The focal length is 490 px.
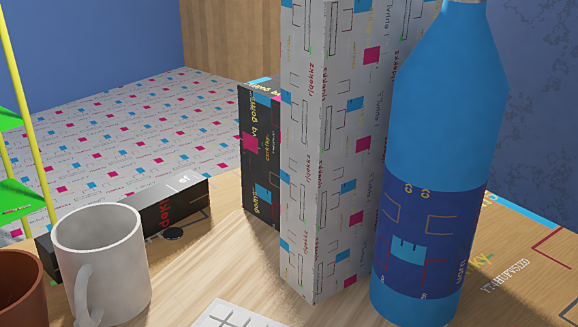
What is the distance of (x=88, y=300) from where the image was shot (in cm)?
44.5

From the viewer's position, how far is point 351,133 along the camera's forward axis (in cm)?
41.9

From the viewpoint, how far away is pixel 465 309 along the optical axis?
0.489 metres

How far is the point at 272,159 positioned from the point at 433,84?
0.241m

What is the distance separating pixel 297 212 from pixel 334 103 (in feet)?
0.392

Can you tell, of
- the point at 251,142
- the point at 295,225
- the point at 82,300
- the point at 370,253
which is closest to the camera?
the point at 82,300

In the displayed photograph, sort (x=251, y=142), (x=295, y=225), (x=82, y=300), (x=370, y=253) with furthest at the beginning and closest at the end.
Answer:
(x=251, y=142) > (x=370, y=253) > (x=295, y=225) > (x=82, y=300)

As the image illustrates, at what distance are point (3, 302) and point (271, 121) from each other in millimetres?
304

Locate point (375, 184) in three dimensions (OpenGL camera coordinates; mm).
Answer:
(84, -21, -471)

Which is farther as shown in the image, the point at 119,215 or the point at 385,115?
the point at 119,215

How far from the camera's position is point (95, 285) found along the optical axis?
1.435 feet

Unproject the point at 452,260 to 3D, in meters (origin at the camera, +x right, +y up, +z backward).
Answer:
(0.143, -0.085, -0.425)

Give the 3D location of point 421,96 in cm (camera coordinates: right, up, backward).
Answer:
(9.9, 5.0, -36.3)

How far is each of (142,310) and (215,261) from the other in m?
0.098

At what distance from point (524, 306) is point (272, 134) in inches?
12.37

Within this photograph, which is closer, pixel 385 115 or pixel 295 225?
pixel 385 115

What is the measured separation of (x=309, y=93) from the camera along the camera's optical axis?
393mm

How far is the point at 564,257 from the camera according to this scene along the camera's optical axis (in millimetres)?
561

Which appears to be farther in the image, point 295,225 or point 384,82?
point 295,225

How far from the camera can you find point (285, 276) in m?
0.517

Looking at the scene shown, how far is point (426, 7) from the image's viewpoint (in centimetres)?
41.3

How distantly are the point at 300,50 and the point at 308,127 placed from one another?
0.206 ft

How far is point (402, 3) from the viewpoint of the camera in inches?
15.51
